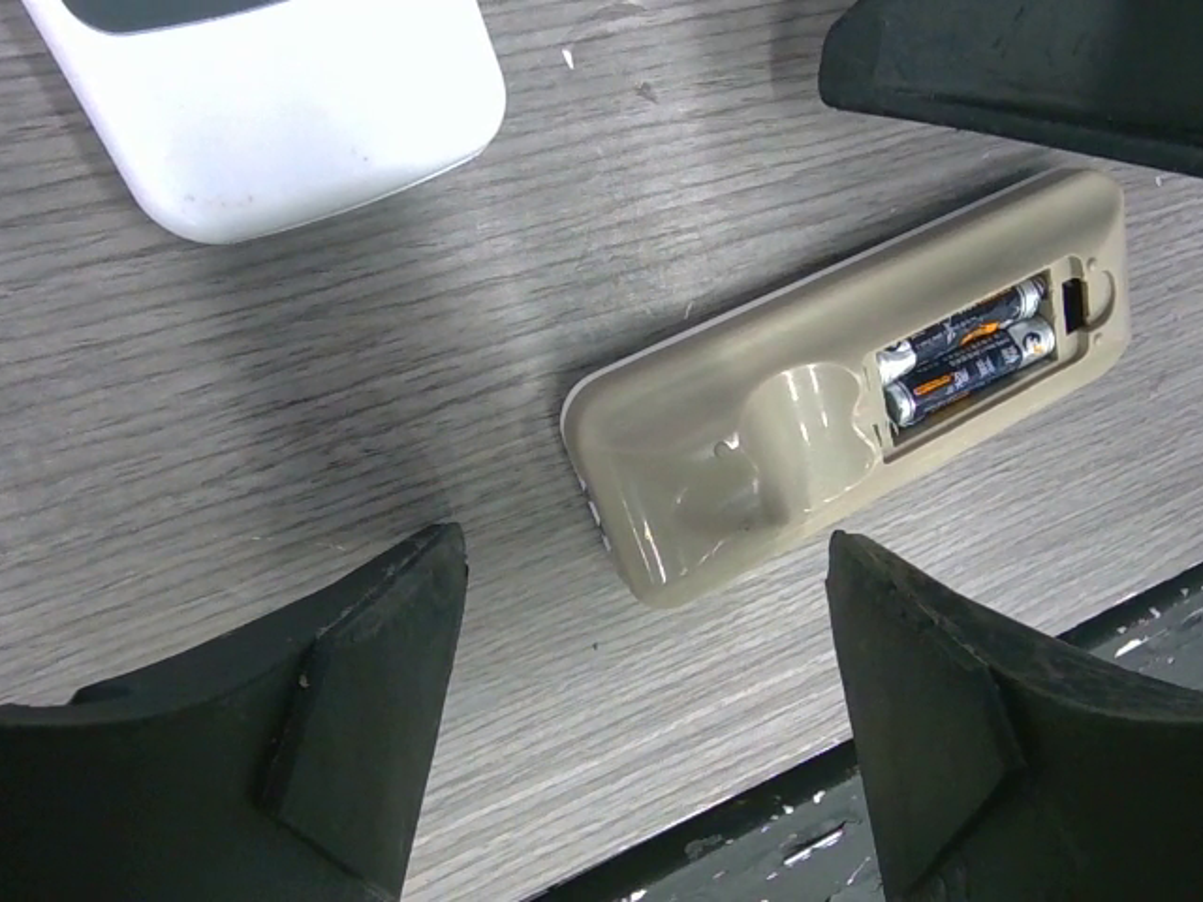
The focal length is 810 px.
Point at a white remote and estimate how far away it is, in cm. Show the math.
Pixel: (284, 108)
Endpoints: (91, 121), (500, 121)
Span in the image = 500 - 91 = 409 px
True span ≈ 5.3 cm
Depth = focal length * true span / span in the image = 810 * 5.3 / 409 = 10.5 cm
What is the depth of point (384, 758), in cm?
10.8
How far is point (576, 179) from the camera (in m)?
0.144
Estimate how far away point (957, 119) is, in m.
0.126
